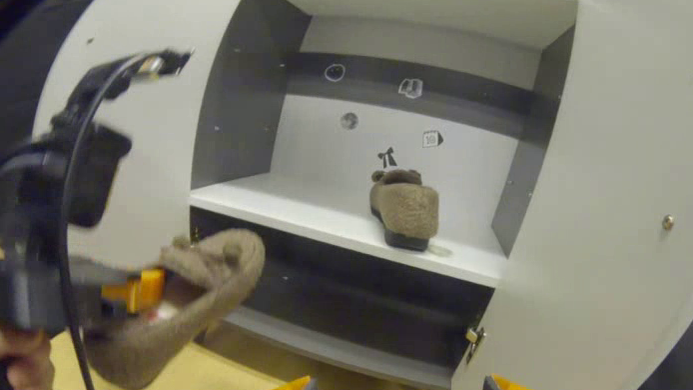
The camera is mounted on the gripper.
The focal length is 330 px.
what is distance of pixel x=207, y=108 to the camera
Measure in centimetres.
Around 45.4 cm.
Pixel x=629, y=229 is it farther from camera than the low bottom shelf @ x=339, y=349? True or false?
False.
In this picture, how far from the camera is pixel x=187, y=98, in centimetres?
Around 40.0 cm.
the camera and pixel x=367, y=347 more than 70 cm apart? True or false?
False.
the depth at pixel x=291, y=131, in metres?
Around 0.701 m.
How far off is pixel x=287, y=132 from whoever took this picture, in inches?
Around 27.8 in.
